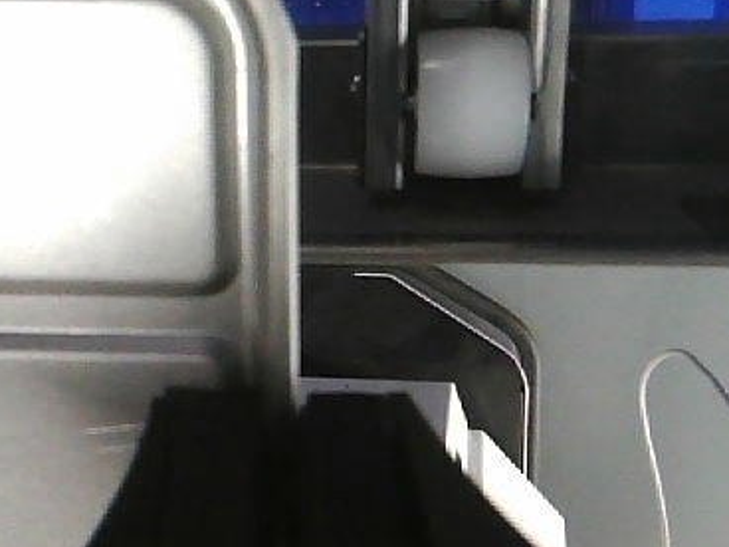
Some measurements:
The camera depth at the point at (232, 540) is 8.5 cm.
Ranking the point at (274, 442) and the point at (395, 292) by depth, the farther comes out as the point at (395, 292).
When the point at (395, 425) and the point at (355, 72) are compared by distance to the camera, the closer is the point at (395, 425).
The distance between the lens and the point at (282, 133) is 11.5 cm.
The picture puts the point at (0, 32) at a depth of 10.8 cm.
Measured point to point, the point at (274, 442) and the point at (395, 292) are 70.9 cm apart.
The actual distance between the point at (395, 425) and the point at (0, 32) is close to 6.3 cm.
